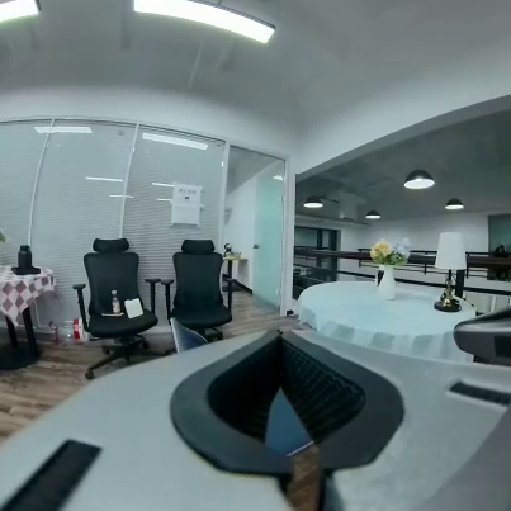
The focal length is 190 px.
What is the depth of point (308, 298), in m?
1.03
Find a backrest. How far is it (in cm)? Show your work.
Pixel: (198, 266)
Edges: (175, 273), (219, 273)
Apparent size = 219 - 175 = 44 px
True size ≈ 45.2 cm
Depth = focal length · true size / apparent size = 190 · 45.2 / 44 = 195.2 cm
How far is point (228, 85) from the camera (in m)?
2.26
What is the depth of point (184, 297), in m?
1.72
